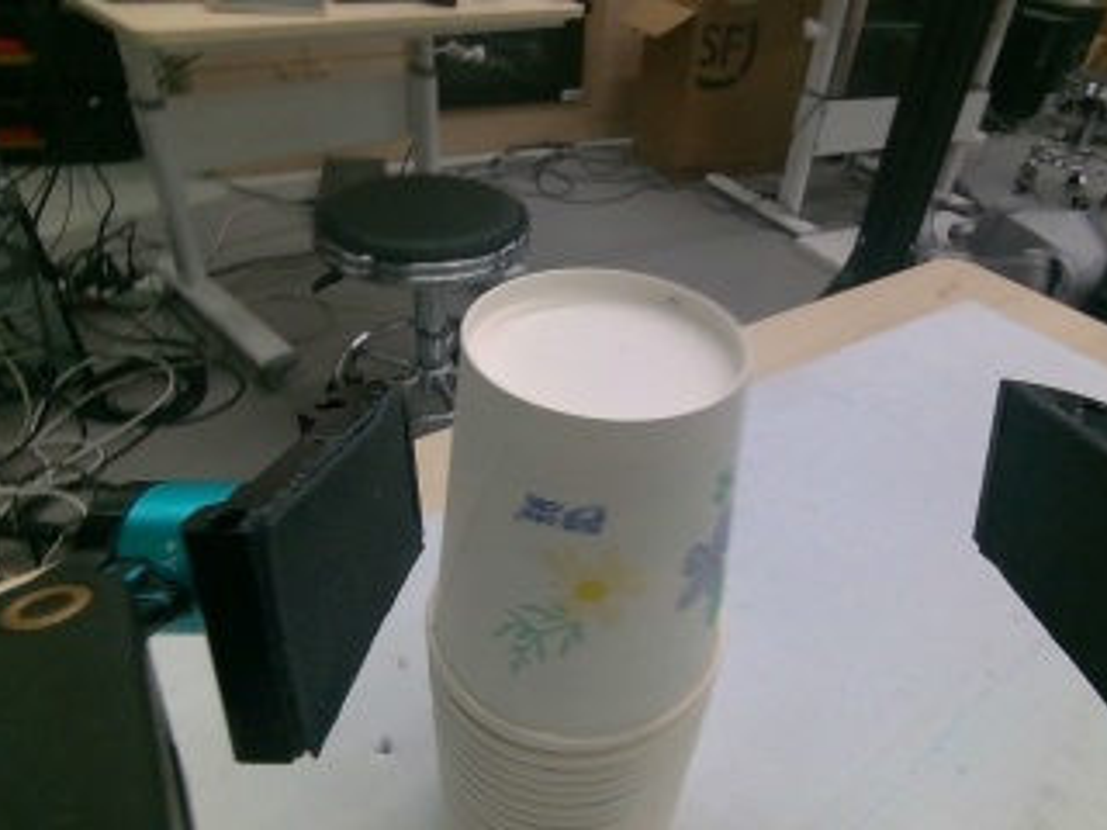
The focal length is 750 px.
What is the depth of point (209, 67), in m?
1.54
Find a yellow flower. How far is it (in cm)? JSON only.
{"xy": [593, 579], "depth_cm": 13.5}
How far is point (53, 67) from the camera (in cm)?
199.8
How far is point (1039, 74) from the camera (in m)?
3.57
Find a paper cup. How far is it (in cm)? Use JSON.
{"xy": [603, 357], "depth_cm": 13.6}
